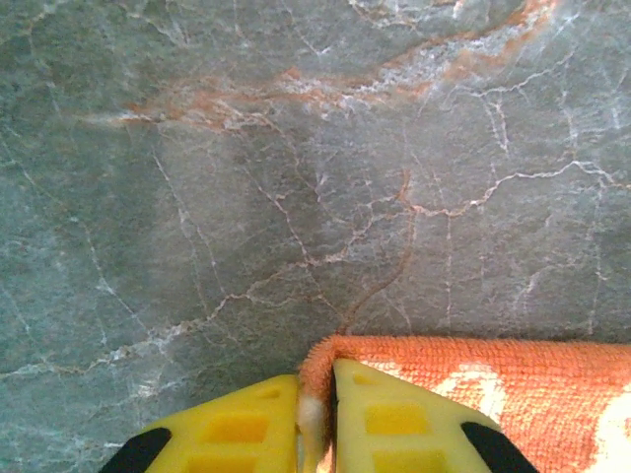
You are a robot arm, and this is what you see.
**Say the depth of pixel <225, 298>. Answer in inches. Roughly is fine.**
4

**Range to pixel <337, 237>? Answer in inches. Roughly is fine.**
3

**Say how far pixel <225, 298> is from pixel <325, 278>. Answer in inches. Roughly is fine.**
1

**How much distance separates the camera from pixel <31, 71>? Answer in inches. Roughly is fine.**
3

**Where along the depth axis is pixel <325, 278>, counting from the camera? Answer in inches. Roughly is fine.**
4

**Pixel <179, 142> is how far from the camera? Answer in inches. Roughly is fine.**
3

